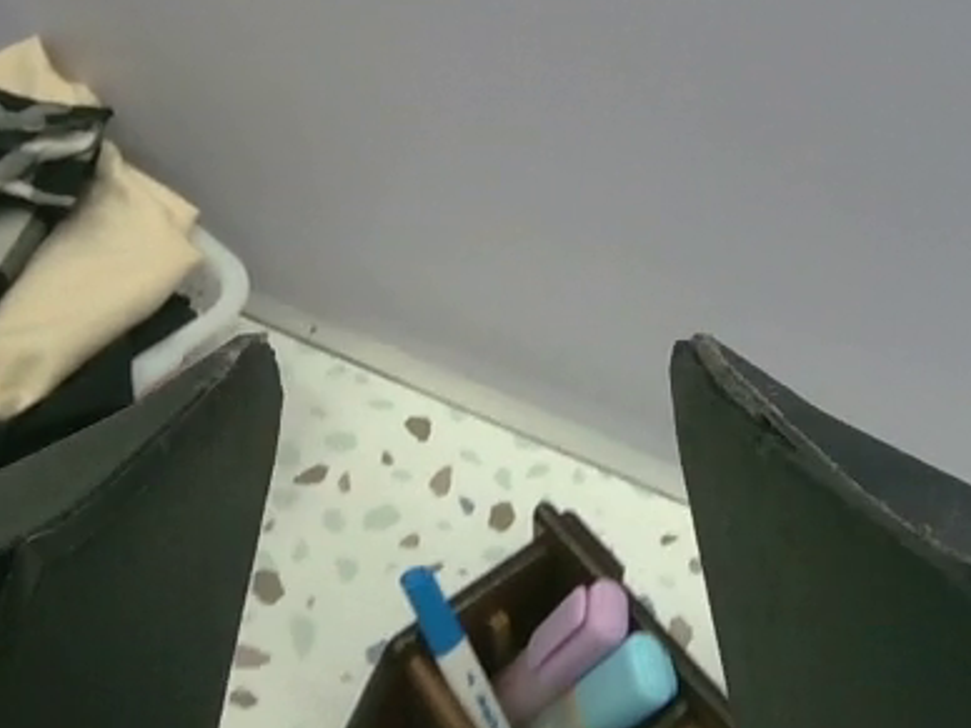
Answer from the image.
Relative to my gripper, is the blue marker near [436, 619] on the left or the right?
left
how far sideways is the pink marker near [586, 626] from the tool tip
right: 0.038 m
How far is it, along the gripper's heading, from the fingertips to the pink marker near [586, 626]?
approximately 0.032 m
How far ahead along the tool axis is the blue marker near [436, 619] from the TCP?
approximately 0.037 m
